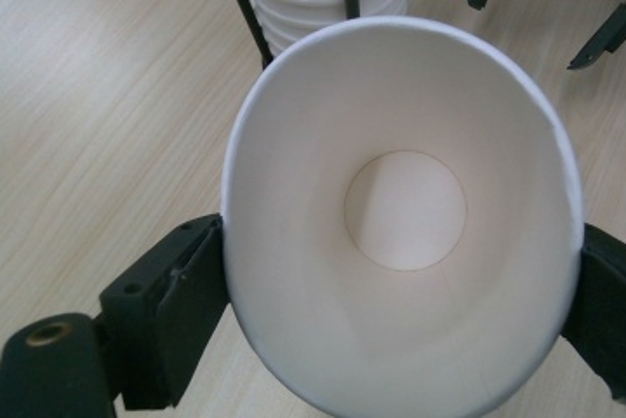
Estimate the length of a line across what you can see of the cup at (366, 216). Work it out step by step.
Physical size: about 7.4 cm
Endpoints: (225, 216), (581, 216)
Size in pixels = 581 - 225 = 356 px
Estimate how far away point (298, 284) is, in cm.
9.7
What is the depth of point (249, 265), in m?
0.088
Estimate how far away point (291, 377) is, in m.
0.081
